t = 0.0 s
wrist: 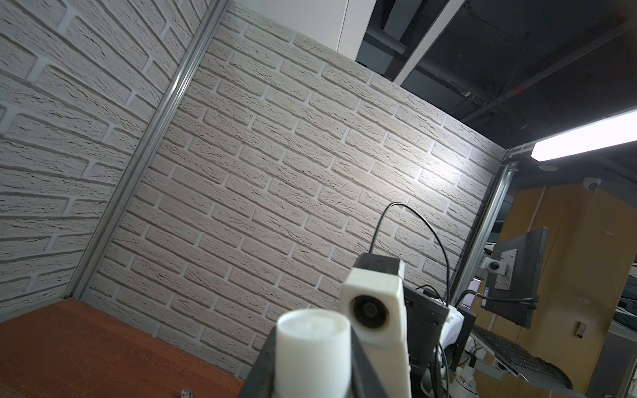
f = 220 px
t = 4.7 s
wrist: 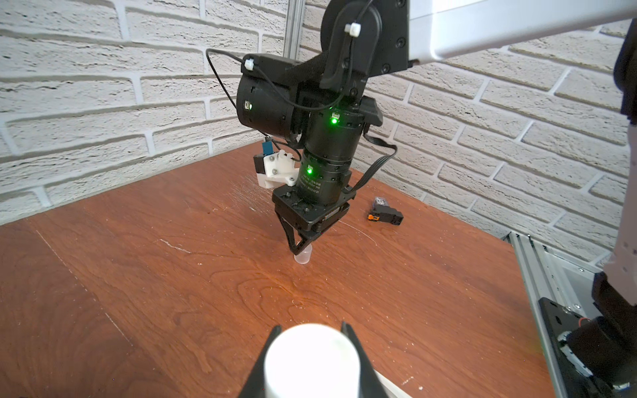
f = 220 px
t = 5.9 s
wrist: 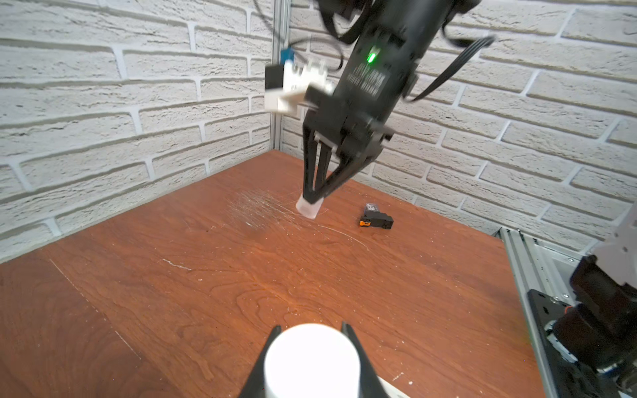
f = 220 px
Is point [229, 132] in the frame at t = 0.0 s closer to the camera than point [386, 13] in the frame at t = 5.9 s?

no

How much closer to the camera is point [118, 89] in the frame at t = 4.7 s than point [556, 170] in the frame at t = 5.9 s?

11.8 cm

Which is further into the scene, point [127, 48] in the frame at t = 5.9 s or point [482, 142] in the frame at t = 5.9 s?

point [482, 142] in the frame at t = 5.9 s

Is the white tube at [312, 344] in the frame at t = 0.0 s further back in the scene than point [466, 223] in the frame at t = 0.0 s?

no

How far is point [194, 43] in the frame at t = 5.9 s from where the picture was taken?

approx. 47.7 cm

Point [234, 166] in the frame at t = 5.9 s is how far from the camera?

approx. 64.1 cm

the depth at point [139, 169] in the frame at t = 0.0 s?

approx. 64.6 cm

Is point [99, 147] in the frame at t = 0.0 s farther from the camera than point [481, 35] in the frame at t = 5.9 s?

yes

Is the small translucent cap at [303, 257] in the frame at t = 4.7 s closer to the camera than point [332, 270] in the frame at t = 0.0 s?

yes

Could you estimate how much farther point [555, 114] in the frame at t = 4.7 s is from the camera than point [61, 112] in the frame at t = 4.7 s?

approx. 12.0 cm

